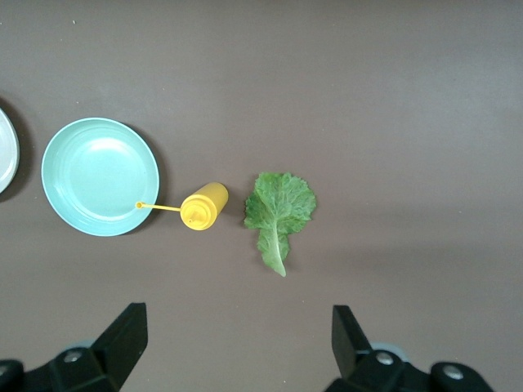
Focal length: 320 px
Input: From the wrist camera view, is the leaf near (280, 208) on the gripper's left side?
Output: no
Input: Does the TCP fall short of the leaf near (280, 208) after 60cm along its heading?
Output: no
